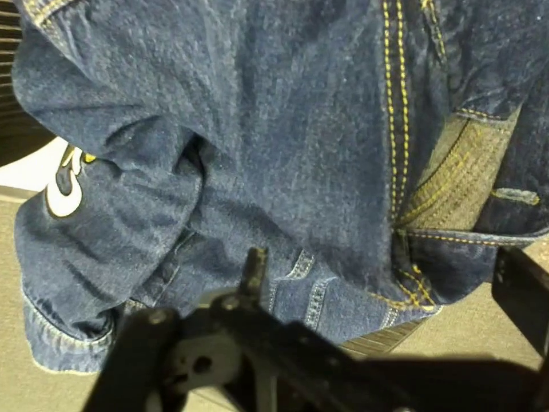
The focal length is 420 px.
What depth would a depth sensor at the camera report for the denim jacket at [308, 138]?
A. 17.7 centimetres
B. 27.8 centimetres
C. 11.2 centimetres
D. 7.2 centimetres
A. 17.7 centimetres
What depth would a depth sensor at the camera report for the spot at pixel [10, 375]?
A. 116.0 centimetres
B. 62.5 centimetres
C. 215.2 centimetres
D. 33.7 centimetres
A. 116.0 centimetres
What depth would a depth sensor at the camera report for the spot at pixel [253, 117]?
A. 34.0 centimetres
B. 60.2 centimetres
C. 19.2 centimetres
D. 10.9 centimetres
C. 19.2 centimetres
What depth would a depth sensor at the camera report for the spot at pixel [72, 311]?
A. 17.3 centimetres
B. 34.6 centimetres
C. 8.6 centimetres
B. 34.6 centimetres
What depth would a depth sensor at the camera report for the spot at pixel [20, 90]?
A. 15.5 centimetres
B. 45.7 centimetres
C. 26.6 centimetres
C. 26.6 centimetres
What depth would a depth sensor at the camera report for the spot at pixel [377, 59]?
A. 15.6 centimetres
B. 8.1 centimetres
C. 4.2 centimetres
A. 15.6 centimetres
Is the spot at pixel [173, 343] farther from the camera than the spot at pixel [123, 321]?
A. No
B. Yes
A. No
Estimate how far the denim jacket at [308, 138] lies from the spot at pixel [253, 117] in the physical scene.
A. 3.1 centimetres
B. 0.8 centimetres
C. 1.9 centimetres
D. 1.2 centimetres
A. 3.1 centimetres
